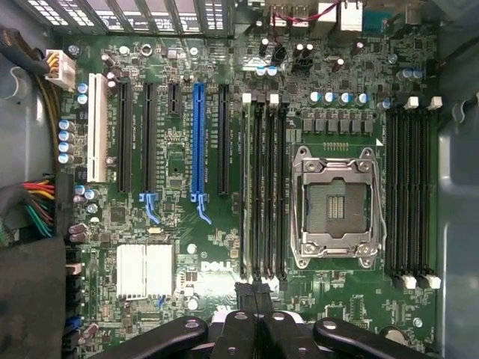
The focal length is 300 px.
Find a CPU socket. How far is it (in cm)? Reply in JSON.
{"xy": [334, 200], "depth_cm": 25.0}
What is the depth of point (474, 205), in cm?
22.1
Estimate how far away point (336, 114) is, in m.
0.253
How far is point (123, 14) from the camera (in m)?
0.219
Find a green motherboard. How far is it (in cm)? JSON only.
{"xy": [352, 289], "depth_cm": 25.3}
